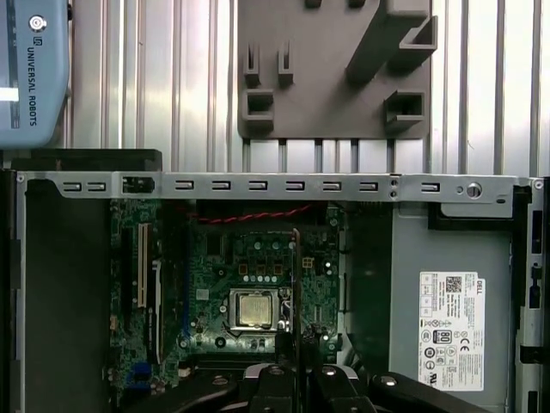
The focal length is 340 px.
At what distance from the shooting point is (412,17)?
0.231 meters

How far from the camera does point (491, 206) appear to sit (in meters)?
0.204

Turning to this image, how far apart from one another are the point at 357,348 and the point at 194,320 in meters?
0.169

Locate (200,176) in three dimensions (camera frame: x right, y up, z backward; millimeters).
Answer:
(-43, 20, -203)

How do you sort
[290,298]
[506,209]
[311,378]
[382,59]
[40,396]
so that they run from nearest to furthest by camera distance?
[311,378] < [506,209] < [40,396] < [382,59] < [290,298]

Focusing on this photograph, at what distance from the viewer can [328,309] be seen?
361 mm

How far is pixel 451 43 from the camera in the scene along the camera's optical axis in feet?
1.215

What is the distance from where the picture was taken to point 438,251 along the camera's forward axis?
0.714ft

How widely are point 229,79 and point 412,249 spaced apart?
0.873 ft

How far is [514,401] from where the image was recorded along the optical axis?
21.7cm

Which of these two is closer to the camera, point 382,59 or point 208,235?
point 382,59

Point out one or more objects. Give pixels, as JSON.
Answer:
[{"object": "ram", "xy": [296, 285]}]

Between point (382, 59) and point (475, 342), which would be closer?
point (475, 342)

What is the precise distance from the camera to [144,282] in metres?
0.351

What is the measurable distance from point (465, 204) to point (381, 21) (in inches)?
5.66

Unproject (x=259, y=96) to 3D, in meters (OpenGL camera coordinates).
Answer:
(-0.014, 0.112, -0.335)

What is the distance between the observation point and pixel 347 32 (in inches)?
14.33

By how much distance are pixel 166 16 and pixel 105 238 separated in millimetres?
250
